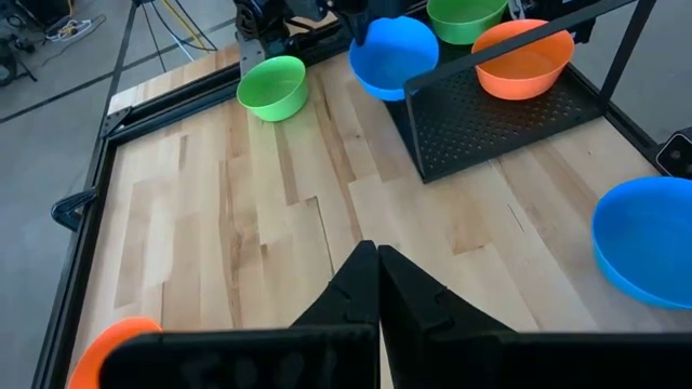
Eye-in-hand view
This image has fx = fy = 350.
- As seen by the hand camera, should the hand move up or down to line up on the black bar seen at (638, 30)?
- up
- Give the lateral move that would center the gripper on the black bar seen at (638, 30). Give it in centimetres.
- 26.1 cm right
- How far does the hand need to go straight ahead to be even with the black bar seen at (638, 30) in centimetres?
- 26.5 cm
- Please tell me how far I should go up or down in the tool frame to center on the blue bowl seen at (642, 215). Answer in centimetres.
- 7.6 cm down
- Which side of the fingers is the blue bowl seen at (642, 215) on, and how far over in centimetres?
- 27.5 cm right
